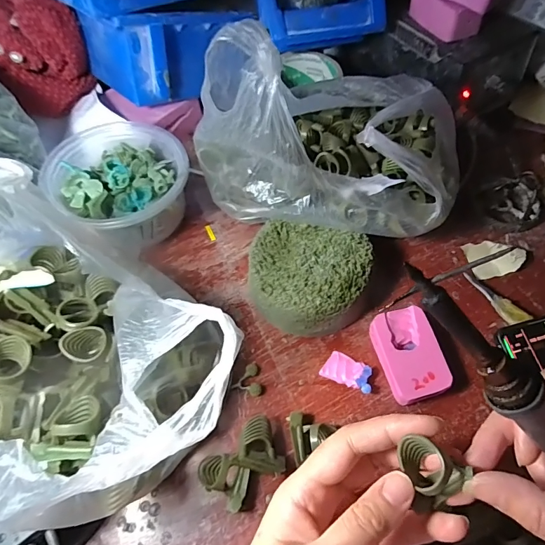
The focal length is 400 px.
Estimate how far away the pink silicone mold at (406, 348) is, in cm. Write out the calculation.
Edges: (390, 310), (426, 397)
True span ~ 7.6 cm
Span in the image = sqrt((426 - 390)**2 + (397 - 310)**2) = 94 px
Distance from the camera = focal length * true span / span in the image = 400 * 7.6 / 94 = 32.3 cm
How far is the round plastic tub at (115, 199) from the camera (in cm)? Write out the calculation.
Edges: (38, 180), (188, 180)
True span ~ 13.5 cm
Span in the image = 188 - 38 = 150 px
Distance from the camera = focal length * true span / span in the image = 400 * 13.5 / 150 = 36.0 cm
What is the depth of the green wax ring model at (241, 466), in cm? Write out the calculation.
Edges: (200, 483), (270, 422)
True span ~ 6.4 cm
Span in the image = sqrt((270 - 200)**2 + (483 - 422)**2) = 93 px
Distance from the camera = focal length * true span / span in the image = 400 * 6.4 / 93 = 27.5 cm
